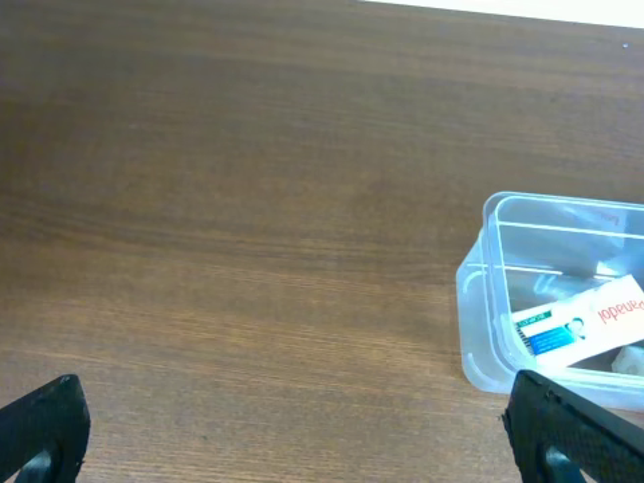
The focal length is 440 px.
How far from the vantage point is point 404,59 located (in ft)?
1.78

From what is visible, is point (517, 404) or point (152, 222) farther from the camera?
point (152, 222)

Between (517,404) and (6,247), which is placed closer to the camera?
(517,404)

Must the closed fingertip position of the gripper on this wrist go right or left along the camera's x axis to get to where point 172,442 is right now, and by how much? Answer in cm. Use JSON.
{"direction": "left", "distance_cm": 10.3}

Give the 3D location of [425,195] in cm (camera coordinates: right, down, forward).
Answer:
(10.3, -4.6, 43.9)

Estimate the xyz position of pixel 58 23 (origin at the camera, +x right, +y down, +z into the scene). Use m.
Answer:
(-0.334, -0.276, 0.531)

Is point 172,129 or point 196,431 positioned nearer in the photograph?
point 196,431

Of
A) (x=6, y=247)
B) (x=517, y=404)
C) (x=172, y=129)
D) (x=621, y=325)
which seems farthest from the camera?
(x=172, y=129)

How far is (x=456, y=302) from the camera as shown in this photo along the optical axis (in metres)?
0.38

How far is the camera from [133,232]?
390mm

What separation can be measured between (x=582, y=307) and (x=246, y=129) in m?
0.35

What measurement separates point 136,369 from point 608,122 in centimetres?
55.9

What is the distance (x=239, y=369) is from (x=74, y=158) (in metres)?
0.28

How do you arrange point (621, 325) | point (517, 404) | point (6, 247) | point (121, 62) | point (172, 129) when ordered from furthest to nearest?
point (121, 62) → point (172, 129) → point (6, 247) → point (621, 325) → point (517, 404)

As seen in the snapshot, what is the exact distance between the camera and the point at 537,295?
38.7cm

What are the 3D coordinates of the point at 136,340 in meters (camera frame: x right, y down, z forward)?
(-0.150, 0.079, 0.342)

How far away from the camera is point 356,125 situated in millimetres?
480

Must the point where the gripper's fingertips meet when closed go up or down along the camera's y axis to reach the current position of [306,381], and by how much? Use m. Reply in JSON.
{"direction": "down", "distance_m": 0.075}

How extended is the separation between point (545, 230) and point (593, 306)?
7.2 centimetres

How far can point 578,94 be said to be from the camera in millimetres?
534

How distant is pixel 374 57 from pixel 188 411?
44.9 cm

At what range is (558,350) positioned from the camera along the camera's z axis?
0.33 meters

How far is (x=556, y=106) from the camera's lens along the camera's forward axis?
0.52 meters

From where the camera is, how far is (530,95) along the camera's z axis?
1.728 feet

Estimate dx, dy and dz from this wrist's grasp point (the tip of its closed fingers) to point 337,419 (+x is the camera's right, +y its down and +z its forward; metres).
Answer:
(0.016, 0.099, 0.231)

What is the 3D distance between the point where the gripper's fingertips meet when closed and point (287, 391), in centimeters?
25.2
